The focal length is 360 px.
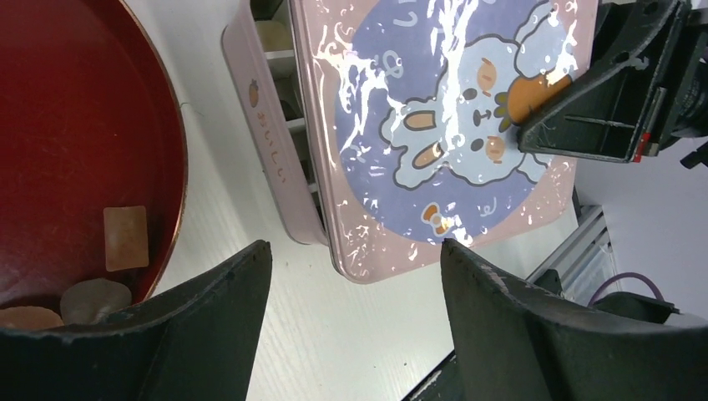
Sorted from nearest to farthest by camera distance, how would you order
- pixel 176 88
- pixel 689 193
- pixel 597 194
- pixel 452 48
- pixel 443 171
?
pixel 452 48 → pixel 443 171 → pixel 176 88 → pixel 689 193 → pixel 597 194

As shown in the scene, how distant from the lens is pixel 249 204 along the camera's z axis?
0.892 ft

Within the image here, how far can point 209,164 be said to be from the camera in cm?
25.7

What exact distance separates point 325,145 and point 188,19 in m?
0.160

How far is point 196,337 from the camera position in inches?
3.11

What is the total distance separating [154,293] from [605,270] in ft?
2.251

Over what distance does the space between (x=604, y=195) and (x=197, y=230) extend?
0.660 m

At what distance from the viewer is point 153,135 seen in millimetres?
234

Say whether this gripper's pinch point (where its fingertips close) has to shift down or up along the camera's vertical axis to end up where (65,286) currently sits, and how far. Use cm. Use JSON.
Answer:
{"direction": "down", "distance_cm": 2.9}

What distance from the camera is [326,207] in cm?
20.1

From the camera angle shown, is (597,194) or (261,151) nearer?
(261,151)

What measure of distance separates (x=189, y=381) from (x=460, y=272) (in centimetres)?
8.2

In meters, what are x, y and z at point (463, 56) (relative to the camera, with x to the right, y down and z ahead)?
(0.059, -0.082, 0.202)

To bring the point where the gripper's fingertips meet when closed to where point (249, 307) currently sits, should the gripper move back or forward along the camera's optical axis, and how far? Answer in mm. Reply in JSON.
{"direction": "back", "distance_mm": 33}

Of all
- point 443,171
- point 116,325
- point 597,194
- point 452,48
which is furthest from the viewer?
point 597,194

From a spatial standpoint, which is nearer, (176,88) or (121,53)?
(121,53)

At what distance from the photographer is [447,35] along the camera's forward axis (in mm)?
195

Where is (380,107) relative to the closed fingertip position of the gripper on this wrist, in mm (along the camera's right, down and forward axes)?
(13, -69, 44)

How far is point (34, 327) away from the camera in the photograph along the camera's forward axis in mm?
182

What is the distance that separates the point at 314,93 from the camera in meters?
0.180

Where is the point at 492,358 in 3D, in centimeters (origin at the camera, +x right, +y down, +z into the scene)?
(3.3, 4.0, 9.0)

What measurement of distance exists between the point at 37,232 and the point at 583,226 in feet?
2.214

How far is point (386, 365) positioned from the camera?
0.335 meters

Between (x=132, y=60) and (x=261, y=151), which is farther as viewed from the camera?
(x=261, y=151)

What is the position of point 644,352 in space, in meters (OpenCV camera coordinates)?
(0.036, 0.019, 0.045)

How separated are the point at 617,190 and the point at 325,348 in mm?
577

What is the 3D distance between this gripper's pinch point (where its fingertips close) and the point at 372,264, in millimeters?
72
